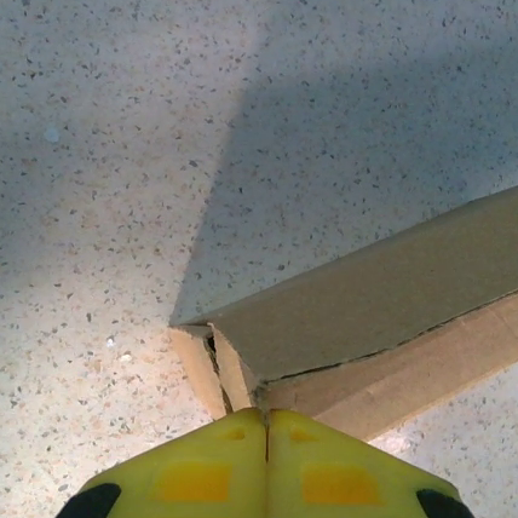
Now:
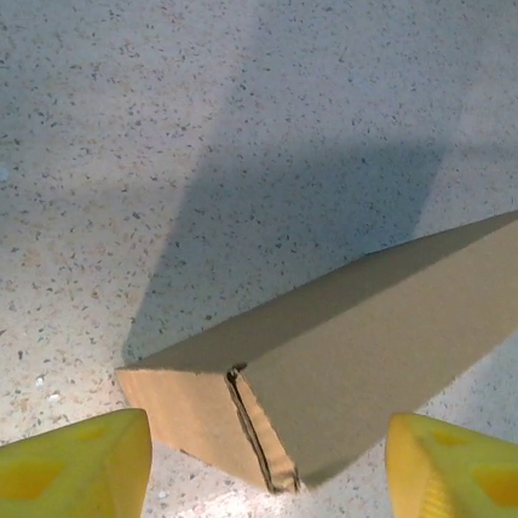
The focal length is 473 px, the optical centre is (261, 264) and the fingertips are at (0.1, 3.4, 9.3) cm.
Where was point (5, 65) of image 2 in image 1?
[44, 20]
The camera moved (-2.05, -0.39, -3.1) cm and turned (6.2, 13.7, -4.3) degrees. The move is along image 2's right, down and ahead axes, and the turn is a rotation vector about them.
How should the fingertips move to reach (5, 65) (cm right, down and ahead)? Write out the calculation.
Same point in image 1: (44, 20)
Lens distortion: small
Corrected for the turn = (44, 20) rotated by (-6.2, -13.7, 4.3) degrees = (-75, 31)
Disparity in x = -75 − 5 = -80 px
Pixels from centre = -75 − 261 = -336 px
Depth = (focal length × move right − pixels from centre × move ahead) / disparity = (473 × (-2.05) − (-336) × (-3.1)) / (-80) = (-969.65 − 1041.6) / (-80) = -2011.25 / (-80) = 25.1 cm
Right of the camera ≈ -13.8 cm
Down from the camera ≈ -10.7 cm
From the fingertips = (right, down, depth) − fingertips = (-13.8, -10.7, 25.1) − (0.1, 3.4, 9.3) = (-13.9, -14.1, 15.8) cm
Would closing now pinch that exact spot? no
